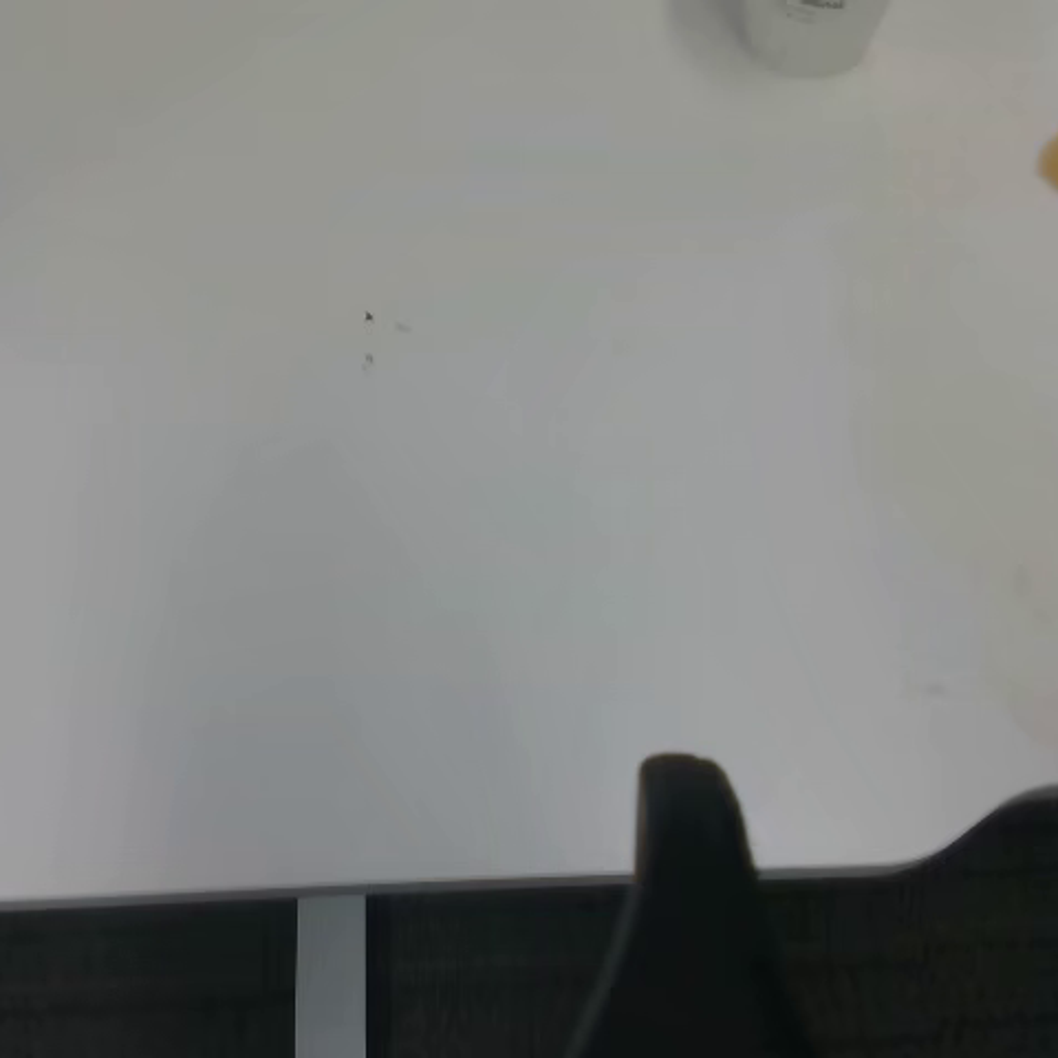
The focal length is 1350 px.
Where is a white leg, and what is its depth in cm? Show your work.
Position in the image: (331, 979)
Endpoints: (296, 976), (364, 976)
Size in the image = 364 - 296 = 68 px
Real size: about 5.8 cm
Distance from the camera = focal length * real size / size in the image = 1350 * 5.8 / 68 = 115.1 cm
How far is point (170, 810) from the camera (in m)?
0.47
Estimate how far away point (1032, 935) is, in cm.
115.9
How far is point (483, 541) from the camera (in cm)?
51.0
